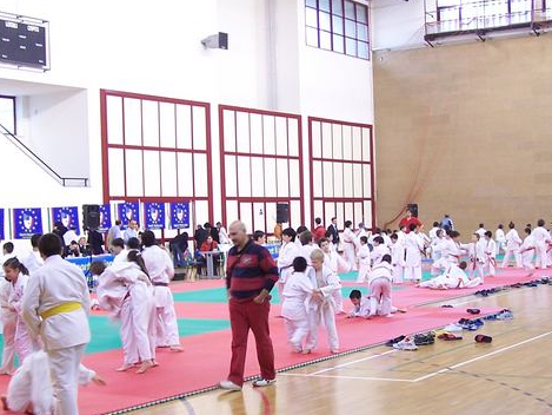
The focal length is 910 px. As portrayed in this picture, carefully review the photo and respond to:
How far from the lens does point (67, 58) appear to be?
2678 cm

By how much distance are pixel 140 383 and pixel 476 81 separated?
3059cm

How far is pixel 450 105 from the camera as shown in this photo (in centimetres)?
3872

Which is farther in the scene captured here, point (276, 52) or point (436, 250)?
point (276, 52)

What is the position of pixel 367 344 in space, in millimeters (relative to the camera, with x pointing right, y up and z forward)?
(1281, -1913, 12572)

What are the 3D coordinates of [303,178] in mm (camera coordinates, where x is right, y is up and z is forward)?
(1087, 1147, 36534)

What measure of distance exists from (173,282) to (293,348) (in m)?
14.7

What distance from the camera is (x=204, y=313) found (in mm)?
17660

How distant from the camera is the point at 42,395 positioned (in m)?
8.19

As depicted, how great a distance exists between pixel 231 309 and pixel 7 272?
238 cm

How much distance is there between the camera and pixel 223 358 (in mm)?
11693

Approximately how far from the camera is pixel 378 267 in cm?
1558

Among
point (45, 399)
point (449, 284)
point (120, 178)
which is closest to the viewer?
point (45, 399)

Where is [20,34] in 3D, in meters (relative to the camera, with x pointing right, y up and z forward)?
(-6.93, 4.66, 25.06)

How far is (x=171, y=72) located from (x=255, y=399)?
2260cm

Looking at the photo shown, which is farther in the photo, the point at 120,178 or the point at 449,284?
the point at 120,178

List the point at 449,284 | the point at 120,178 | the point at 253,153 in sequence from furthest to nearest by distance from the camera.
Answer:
1. the point at 253,153
2. the point at 120,178
3. the point at 449,284

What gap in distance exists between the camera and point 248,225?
33.6 m

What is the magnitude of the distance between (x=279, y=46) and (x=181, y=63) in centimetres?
634

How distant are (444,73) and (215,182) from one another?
12.4 m

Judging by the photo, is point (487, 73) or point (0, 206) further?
point (487, 73)

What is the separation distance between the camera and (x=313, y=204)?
121 ft

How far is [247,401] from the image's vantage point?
8973 millimetres
